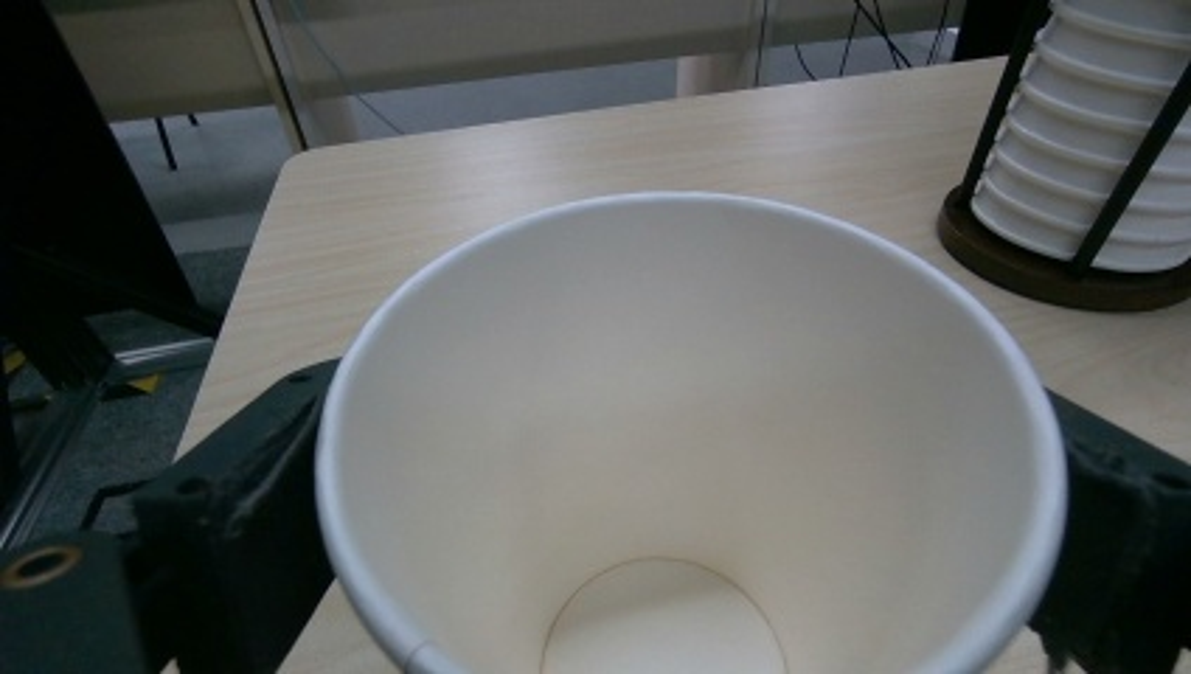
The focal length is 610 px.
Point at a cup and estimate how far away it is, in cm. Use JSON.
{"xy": [689, 453], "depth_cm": 12.6}
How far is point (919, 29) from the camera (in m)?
1.578
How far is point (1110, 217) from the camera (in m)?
0.231
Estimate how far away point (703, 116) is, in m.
0.435
